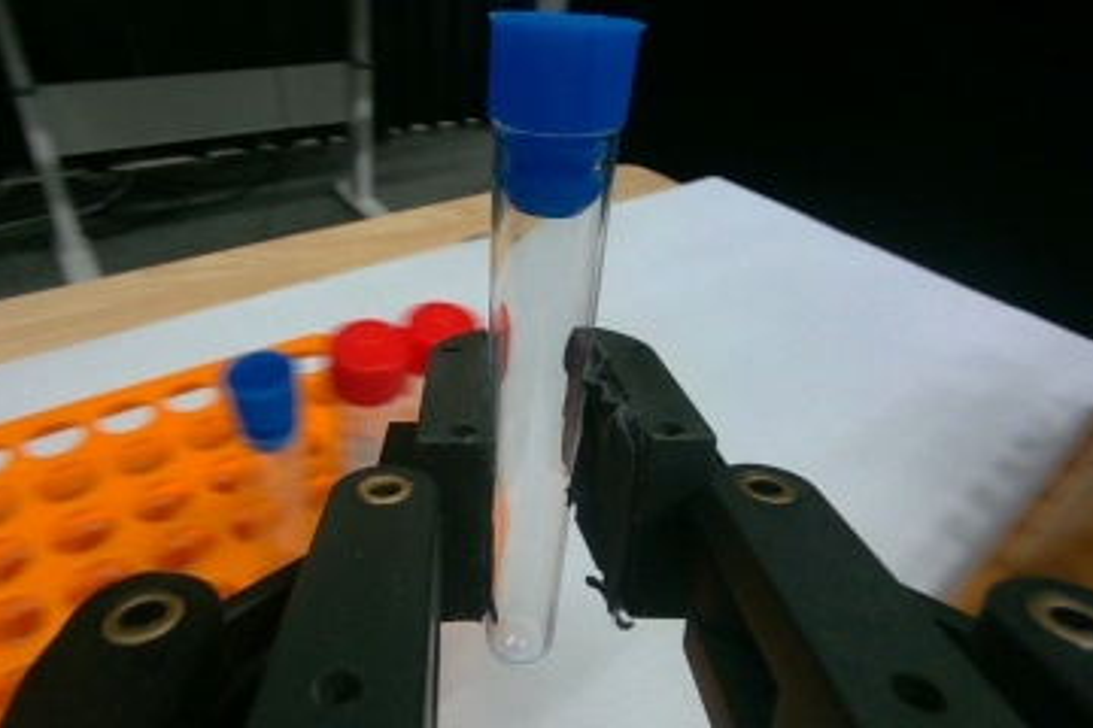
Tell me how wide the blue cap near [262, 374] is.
About 1.3cm

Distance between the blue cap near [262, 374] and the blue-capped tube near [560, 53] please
About 10.7cm

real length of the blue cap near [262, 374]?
About 2.2cm

